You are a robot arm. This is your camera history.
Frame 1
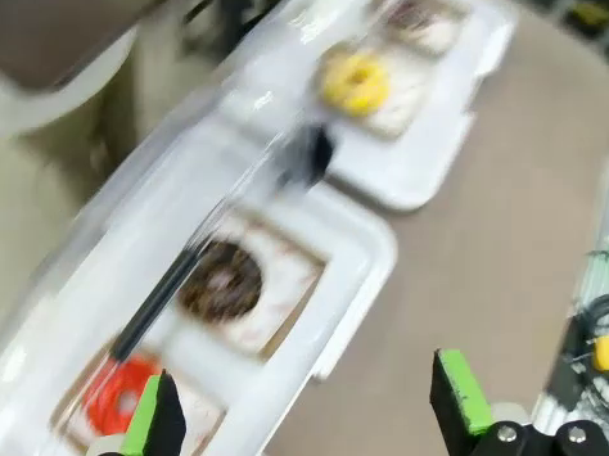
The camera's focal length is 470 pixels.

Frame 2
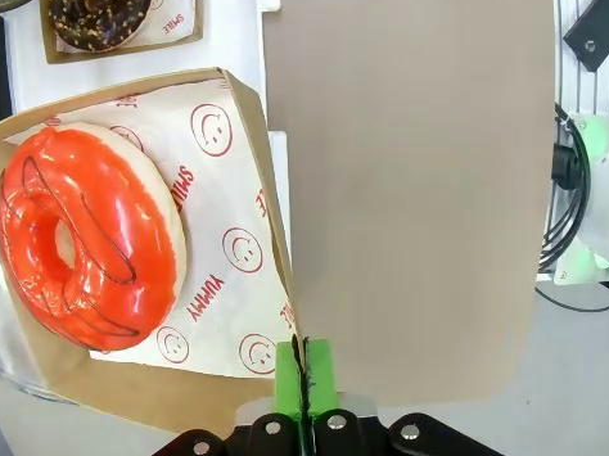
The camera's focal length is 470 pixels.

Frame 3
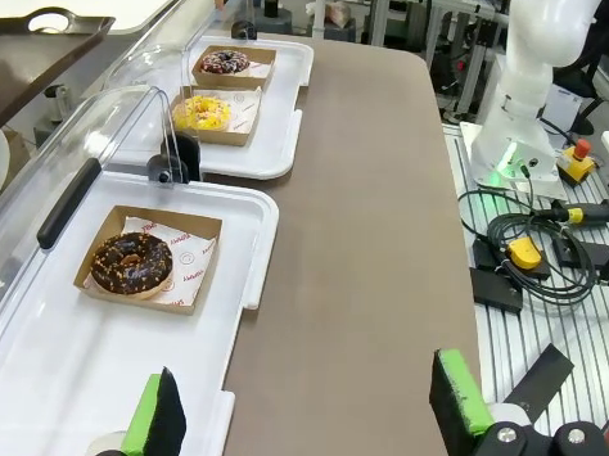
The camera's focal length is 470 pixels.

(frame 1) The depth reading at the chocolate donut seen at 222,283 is 18.8 in.
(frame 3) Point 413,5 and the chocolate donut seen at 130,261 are 110.0 in apart.
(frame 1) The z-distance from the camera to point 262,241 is 20.4 in.
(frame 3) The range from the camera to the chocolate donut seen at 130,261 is 19.4 in.
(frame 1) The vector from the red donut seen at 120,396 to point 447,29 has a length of 27.5 in.
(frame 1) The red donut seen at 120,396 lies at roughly 16.3 in from the camera.
